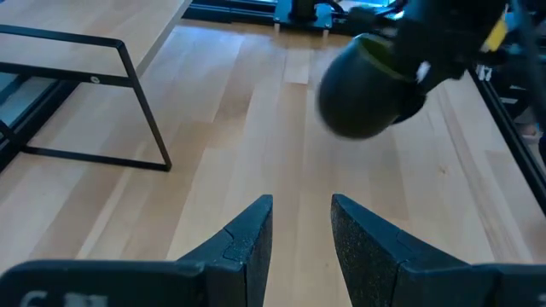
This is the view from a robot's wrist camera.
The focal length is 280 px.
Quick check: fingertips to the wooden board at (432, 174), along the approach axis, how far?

26.9 cm

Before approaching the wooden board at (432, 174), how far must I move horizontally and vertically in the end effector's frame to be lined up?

Right by 21.7 cm and down by 10.5 cm

